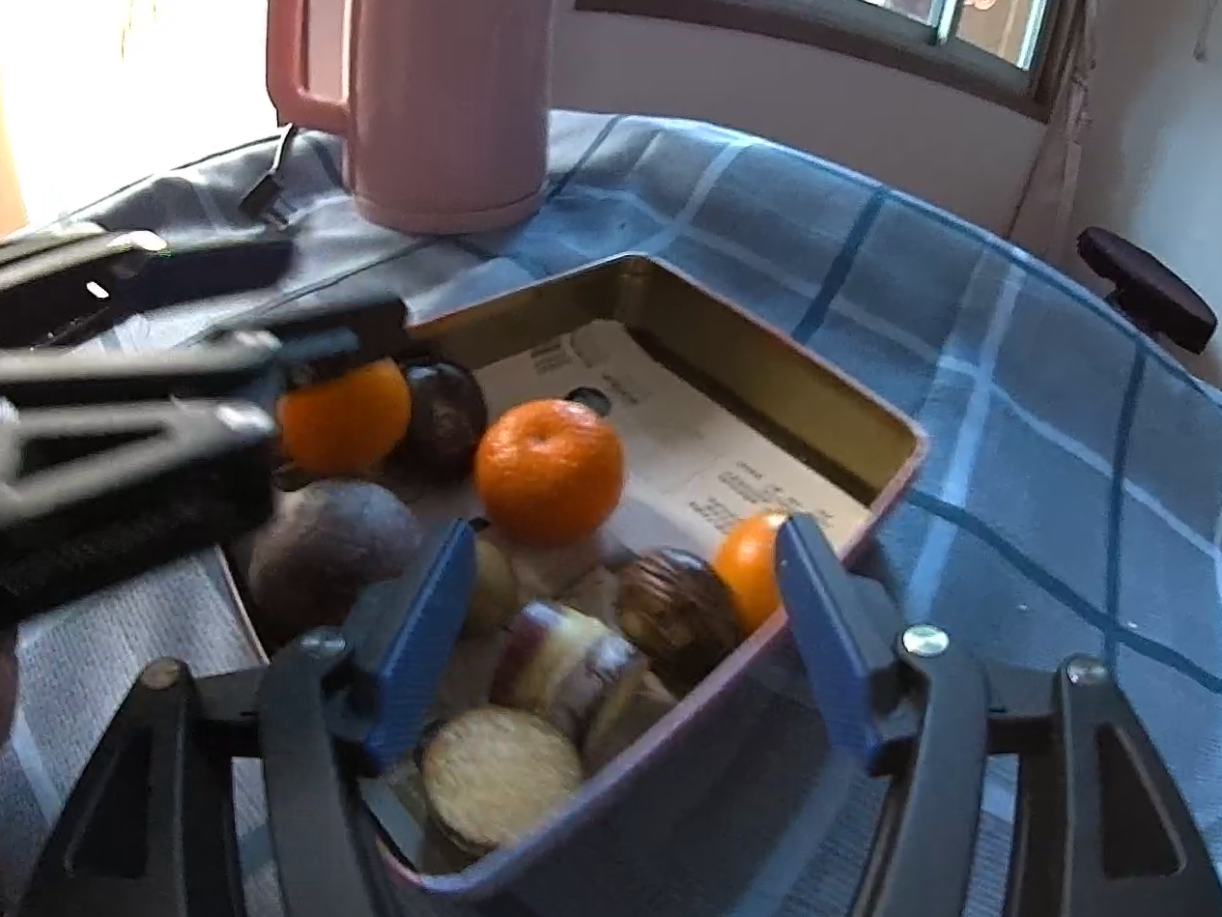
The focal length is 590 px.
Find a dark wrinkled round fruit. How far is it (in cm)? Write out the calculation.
Position in the image: (447, 421)
Opposite edges: (443, 480), (447, 363)
Size in pixels = √((447 − 443)² + (480 − 363)²) = 117 px
Real size ≈ 3.9 cm
Distance = focal length × real size ÷ size in pixels = 590 × 3.9 ÷ 117 = 19.7 cm
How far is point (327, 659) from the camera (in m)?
0.071
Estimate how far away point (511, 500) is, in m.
0.168
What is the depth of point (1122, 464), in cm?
24.4
